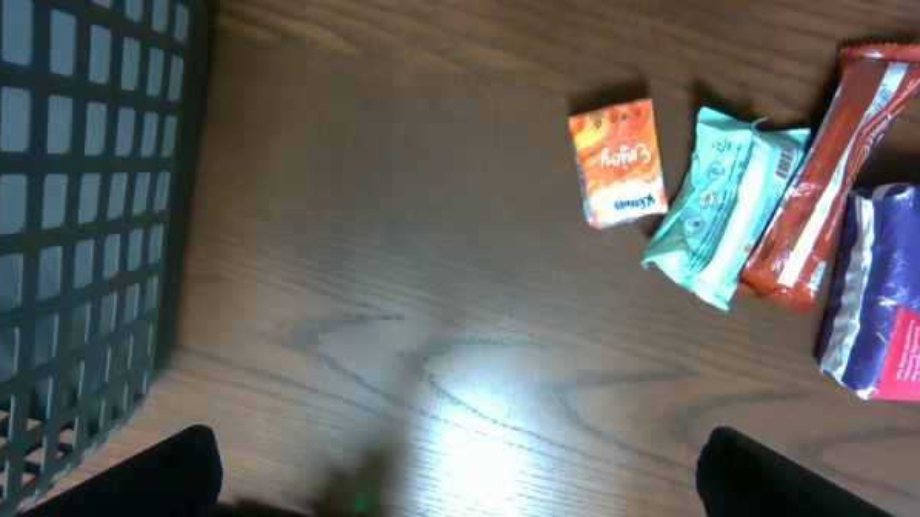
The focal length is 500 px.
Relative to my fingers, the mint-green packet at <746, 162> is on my right.
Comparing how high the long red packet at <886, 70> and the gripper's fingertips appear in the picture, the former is higher.
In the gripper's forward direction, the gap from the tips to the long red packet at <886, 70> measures 25.2cm.
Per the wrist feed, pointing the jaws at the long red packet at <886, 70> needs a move up.
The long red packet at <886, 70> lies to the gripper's right.
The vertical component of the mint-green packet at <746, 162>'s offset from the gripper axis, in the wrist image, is 0.2cm up.
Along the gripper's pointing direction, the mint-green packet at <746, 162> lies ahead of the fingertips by 23.2cm.
